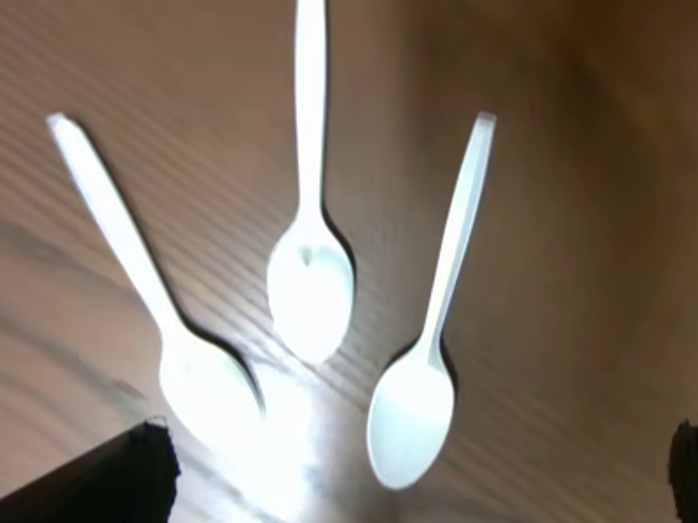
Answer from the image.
Q1. Seen from the camera, which is farther off, pixel (381, 520) or pixel (693, 72)? Use a full sentence.
A1. Out of pixel (381, 520) and pixel (693, 72), the one further from the camera is pixel (381, 520).

Q2. Seen from the camera, which is farther off, pixel (217, 490) or pixel (370, 81)? Use a full sentence.
A2. Out of pixel (217, 490) and pixel (370, 81), the one further from the camera is pixel (217, 490).

Q3. Could you check if the spoon bowls near (201, 384) is closer to the camera than 10 cm? (yes/no)
A3. No

Q4. Now find how far pixel (534, 509) is from the spoon bowls near (201, 384). Use a full sentence.
A4. Between the spoon bowls near (201, 384) and pixel (534, 509), the distance is 17.0 cm.

Q5. What's the depth of pixel (79, 171) in this frame? Use a full sentence.
A5. The distance from the camera to pixel (79, 171) comes out to 25.5 cm.

Q6. From the camera, how far is pixel (365, 197)? Use a full sentence.
A6. In camera coordinates, pixel (365, 197) has a depth of 24.8 cm.

